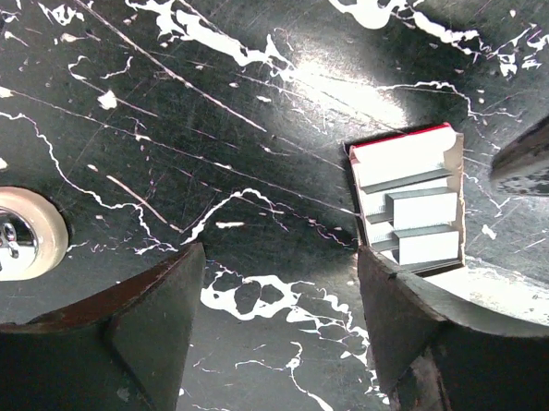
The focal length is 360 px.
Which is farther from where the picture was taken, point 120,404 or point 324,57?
point 324,57

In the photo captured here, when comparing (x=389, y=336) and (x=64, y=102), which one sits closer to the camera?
(x=389, y=336)

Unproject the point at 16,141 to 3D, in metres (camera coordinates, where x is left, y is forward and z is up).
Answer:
(0.096, 0.136, 0.024)

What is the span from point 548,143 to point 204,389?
17.3 centimetres

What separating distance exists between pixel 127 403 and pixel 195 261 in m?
0.064

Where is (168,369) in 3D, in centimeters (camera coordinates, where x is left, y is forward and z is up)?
(3.2, 10.8, -4.9)

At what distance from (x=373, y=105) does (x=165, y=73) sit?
0.078 m

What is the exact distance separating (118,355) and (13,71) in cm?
11.2

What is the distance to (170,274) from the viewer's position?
109 millimetres

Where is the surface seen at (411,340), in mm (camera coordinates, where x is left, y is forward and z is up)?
(-34, 89, -34)

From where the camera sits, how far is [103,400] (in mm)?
70

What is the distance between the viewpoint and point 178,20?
0.126 meters

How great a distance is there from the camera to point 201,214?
148 mm

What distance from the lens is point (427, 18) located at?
0.129 meters

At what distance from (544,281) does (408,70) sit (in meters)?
0.122

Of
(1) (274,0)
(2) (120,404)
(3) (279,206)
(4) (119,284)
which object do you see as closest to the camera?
(2) (120,404)

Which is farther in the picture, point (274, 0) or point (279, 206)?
point (279, 206)

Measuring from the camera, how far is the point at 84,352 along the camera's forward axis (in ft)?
0.204

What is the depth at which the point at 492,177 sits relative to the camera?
122mm

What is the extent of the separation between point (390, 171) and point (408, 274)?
4.9 cm

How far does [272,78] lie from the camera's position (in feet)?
0.437

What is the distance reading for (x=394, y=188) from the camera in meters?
0.145

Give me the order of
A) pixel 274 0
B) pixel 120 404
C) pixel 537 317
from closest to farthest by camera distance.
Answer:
pixel 120 404
pixel 274 0
pixel 537 317
